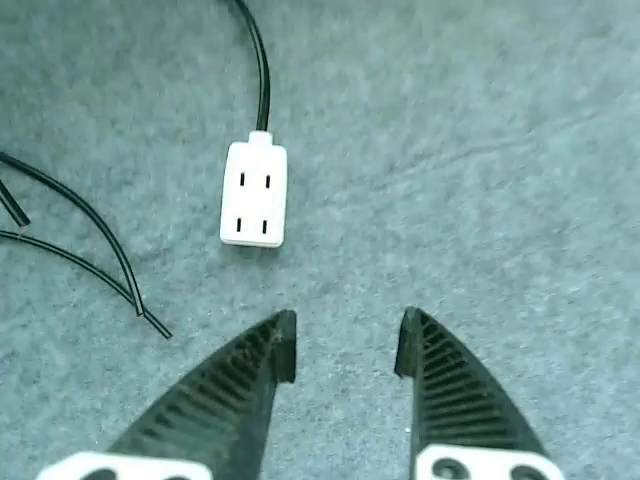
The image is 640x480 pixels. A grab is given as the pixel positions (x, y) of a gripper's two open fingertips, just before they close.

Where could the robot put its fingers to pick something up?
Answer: [[109, 291], [158, 269]]

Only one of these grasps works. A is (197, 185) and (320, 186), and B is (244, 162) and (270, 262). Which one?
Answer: A

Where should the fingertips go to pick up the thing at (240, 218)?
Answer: [[209, 189], [309, 193]]

